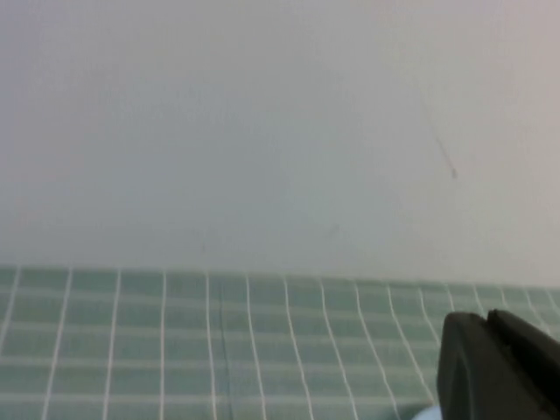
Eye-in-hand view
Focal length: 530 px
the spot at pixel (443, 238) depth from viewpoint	71.0 cm.
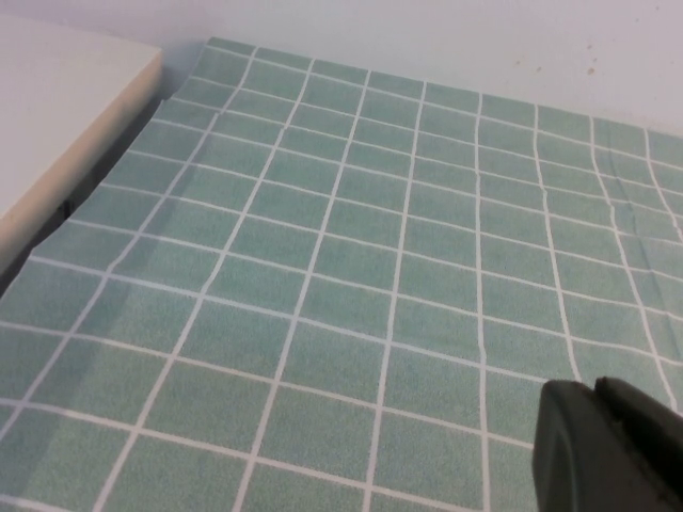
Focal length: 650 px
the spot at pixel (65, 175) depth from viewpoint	45.4 cm.
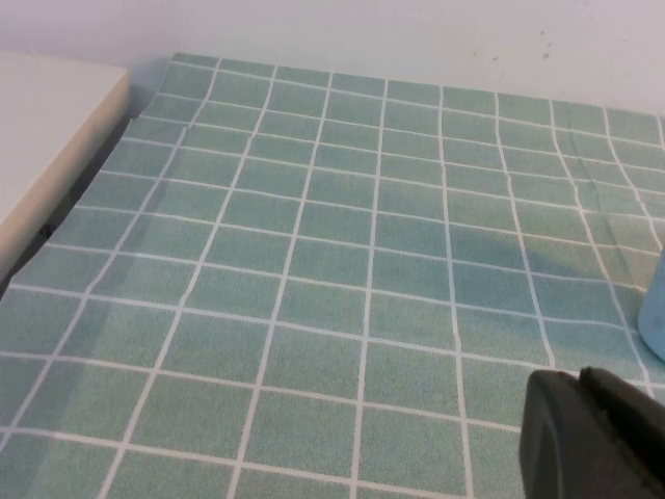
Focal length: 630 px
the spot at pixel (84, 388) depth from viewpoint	31.5 cm.
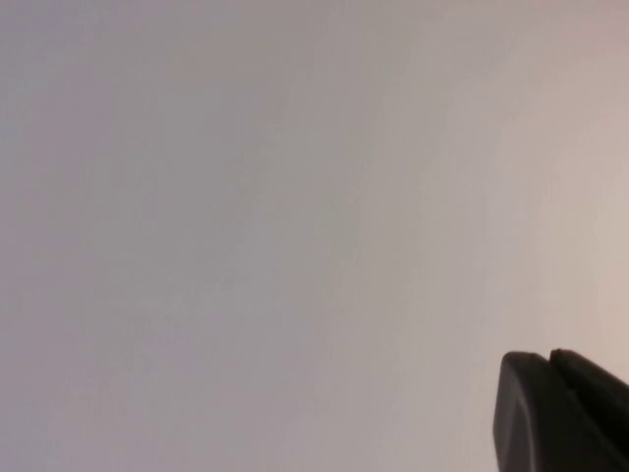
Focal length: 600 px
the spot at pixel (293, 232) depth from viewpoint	53.8 cm.
